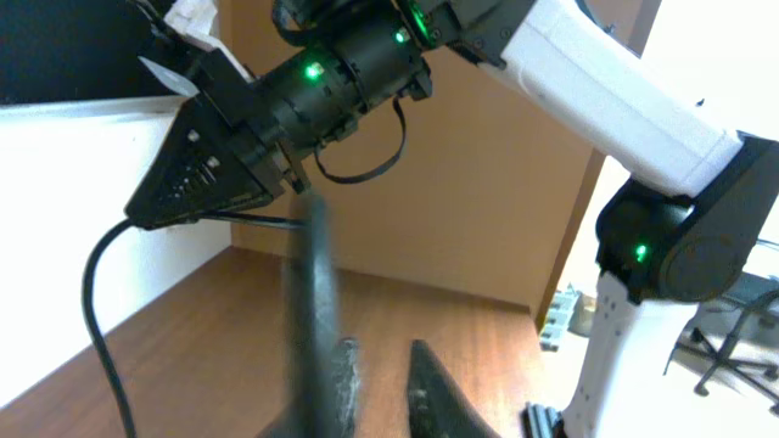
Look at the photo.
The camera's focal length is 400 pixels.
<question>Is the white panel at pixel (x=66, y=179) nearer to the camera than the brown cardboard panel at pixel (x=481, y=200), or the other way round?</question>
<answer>the white panel</answer>
